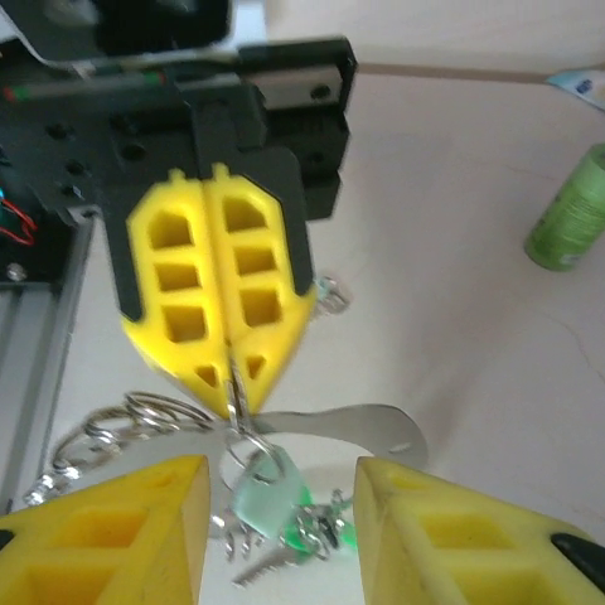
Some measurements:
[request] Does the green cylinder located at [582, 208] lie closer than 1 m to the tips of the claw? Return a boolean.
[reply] true
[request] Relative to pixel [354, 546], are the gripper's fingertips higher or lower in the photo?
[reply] higher
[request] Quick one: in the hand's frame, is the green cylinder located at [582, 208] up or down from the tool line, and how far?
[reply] down: 0.040 m
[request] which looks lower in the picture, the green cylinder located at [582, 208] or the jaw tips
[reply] the jaw tips
